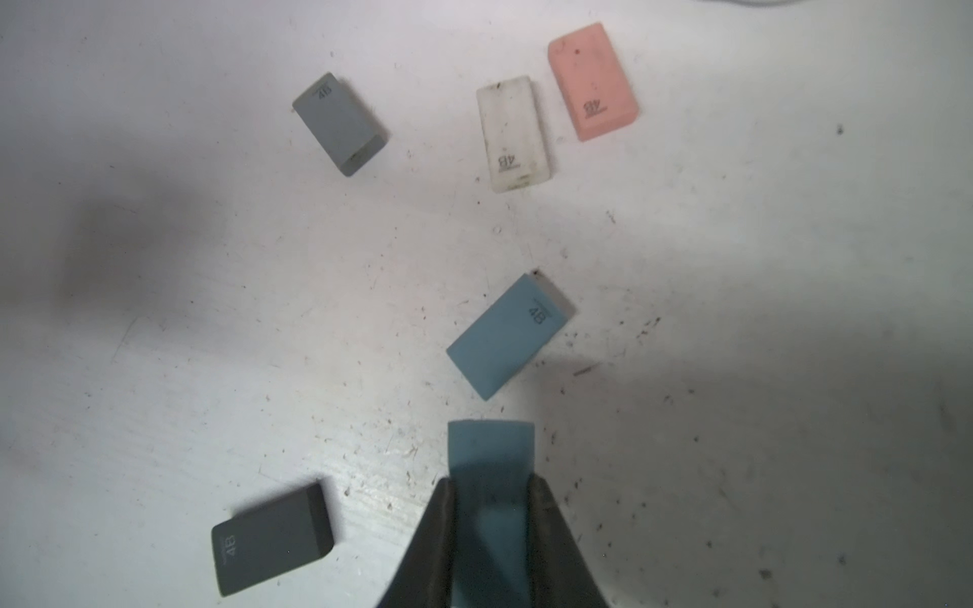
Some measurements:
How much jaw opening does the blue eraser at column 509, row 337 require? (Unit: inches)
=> 1.0 inches
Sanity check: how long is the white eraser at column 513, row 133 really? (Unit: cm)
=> 4.7 centimeters
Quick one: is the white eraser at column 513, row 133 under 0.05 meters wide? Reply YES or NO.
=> YES
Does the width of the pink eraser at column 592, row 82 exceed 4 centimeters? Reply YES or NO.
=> NO
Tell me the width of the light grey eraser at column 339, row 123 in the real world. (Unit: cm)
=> 2.7 centimeters
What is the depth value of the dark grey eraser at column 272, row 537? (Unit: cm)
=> 13.3 centimeters
